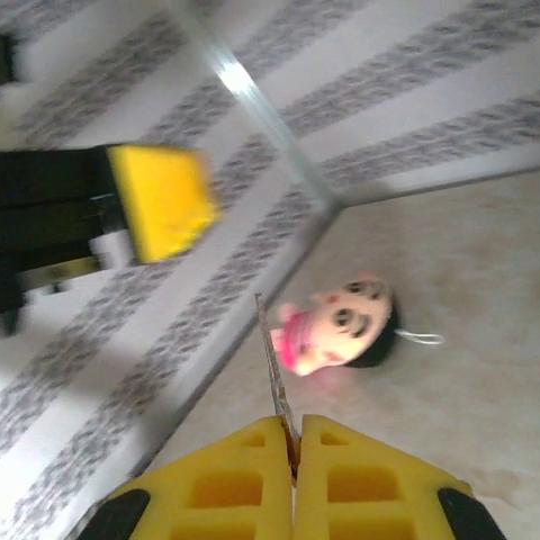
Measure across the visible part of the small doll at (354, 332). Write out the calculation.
True size ≈ 9.6 cm
Endpoints: (339, 289), (367, 366)
Size in the image = √((367 - 339)² + (366 - 289)²) = 82 px
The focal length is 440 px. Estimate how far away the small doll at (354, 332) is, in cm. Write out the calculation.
Distance = focal length × true size / size in the image = 440 × 9.6 / 82 = 51.5 cm
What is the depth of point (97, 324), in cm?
73.8
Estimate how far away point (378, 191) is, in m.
0.868
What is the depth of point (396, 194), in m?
0.836
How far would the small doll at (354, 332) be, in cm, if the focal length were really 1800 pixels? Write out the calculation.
Distance = focal length × true size / size in the image = 1800 × 9.6 / 82 = 210.7 cm
